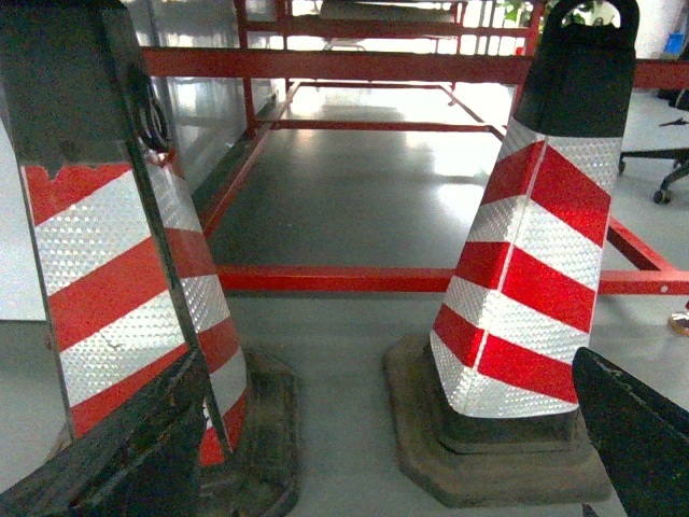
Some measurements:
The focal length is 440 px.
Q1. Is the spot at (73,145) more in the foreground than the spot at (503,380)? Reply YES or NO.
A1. YES

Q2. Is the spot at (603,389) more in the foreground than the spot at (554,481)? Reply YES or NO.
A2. YES

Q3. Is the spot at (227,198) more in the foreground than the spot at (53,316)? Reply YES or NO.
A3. NO

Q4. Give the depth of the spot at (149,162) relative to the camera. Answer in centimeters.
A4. 41.1 centimeters

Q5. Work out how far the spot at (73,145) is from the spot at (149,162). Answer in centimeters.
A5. 6.2 centimeters

